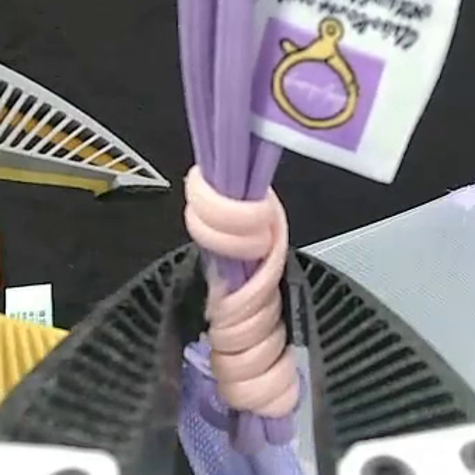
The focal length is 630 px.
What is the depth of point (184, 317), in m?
0.11
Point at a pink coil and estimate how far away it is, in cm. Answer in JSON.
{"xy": [254, 366], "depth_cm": 11.4}
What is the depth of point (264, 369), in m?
0.12
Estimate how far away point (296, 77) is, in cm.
9.3
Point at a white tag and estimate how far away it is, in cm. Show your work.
Location: (353, 34)
Opposite edges: (256, 33), (432, 92)
Size in the image = sqrt((432 - 256)^2 + (92 - 33)^2) = 186 px
Actual size: about 2.7 cm
Depth = focal length * actual size / size in the image = 630 * 2.7 / 186 = 9.1 cm
